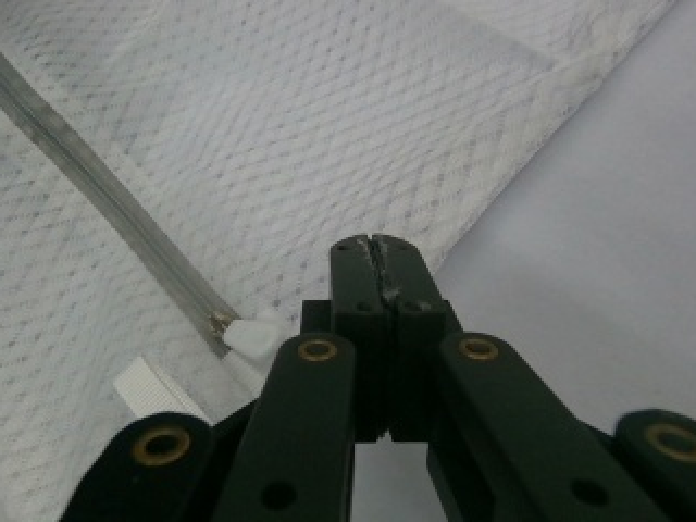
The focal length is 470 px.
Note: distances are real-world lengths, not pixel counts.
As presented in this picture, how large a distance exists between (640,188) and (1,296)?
0.201 meters

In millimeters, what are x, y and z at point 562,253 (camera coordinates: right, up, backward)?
(57, 2, -127)

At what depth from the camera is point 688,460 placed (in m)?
0.053

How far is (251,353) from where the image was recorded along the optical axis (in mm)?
117

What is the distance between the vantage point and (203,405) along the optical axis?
0.392 feet

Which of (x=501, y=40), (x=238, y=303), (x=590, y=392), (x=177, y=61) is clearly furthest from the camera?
(x=177, y=61)

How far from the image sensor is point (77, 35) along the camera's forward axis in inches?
7.79

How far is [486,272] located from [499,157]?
36mm

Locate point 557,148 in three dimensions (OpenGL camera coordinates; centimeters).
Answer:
(6.1, 3.3, -13.8)

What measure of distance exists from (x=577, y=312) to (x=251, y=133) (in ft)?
0.390

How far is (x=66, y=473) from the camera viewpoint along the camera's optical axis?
0.122m

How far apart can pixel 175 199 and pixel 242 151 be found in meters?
0.028

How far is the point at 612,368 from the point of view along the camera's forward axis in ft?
0.373

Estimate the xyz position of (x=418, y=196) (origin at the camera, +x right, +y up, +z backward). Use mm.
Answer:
(20, 18, -132)

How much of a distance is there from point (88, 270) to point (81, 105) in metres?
0.073

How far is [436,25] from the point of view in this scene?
0.542 feet

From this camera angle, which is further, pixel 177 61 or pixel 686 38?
pixel 177 61

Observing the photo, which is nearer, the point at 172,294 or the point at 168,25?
the point at 172,294

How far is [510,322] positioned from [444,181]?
0.140ft

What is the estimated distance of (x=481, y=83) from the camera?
0.499ft

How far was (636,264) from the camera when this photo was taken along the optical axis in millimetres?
121

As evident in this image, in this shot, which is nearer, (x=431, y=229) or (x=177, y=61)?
(x=431, y=229)

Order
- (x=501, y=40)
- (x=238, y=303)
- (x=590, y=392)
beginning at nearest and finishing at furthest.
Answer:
(x=590, y=392) < (x=238, y=303) < (x=501, y=40)
